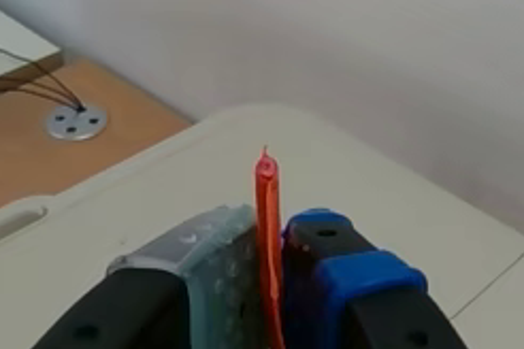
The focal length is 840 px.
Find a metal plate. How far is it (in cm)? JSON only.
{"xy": [69, 124], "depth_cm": 103.7}
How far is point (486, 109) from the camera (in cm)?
74.7
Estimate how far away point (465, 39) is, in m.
0.725
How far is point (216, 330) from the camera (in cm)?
11.0
